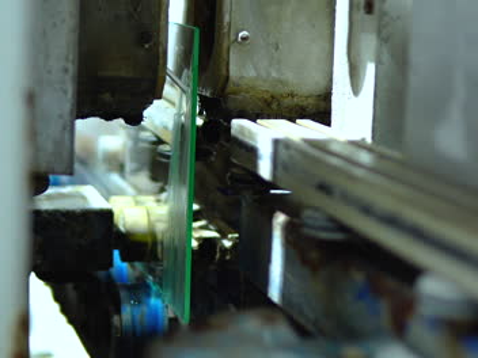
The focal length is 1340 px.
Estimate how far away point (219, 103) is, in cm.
161.1
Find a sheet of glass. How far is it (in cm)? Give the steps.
Position in the image: (179, 167)
Edge pixels: (179, 319), (182, 26)
Span in the image = √((182 − 179)² + (319 − 26)²) = 293 px
Actual span ≈ 32.0 cm
Distance from the camera = focal length × actual span ÷ span in the image = 1340 × 32.0 ÷ 293 = 146.3 cm
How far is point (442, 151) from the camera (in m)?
1.080
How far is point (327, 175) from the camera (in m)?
1.044
